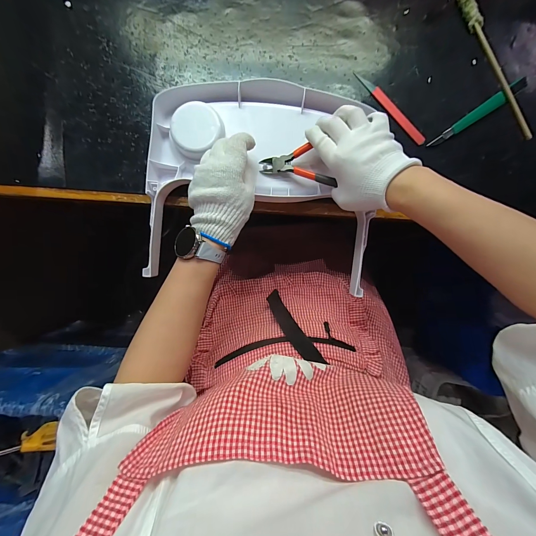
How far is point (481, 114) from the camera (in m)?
0.389
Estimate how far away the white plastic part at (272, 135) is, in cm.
39.3
